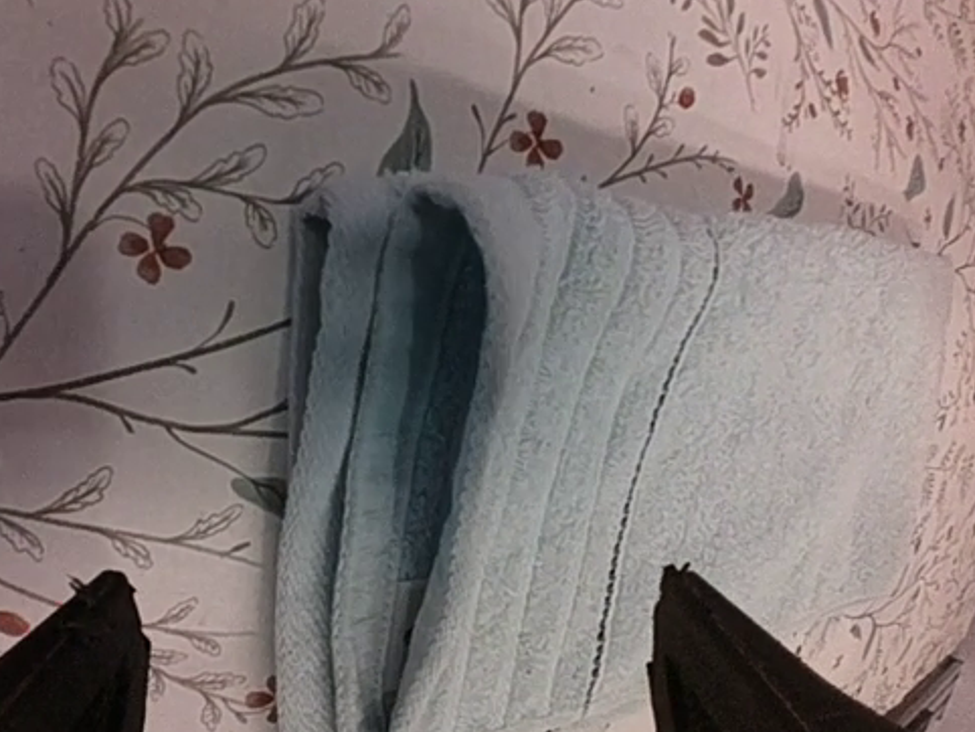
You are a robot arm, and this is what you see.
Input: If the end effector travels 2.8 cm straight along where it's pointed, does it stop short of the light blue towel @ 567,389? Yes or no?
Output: yes
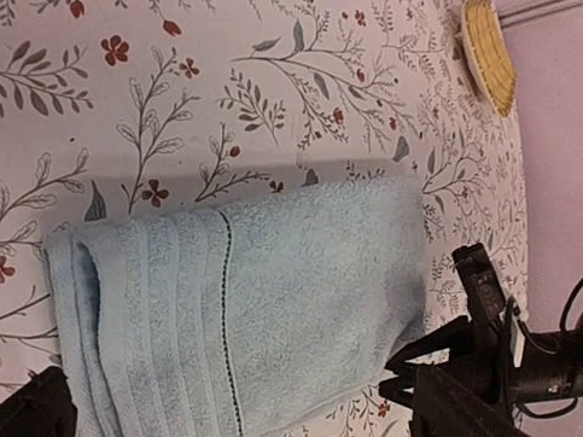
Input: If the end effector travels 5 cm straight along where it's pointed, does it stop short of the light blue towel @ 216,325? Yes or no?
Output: yes
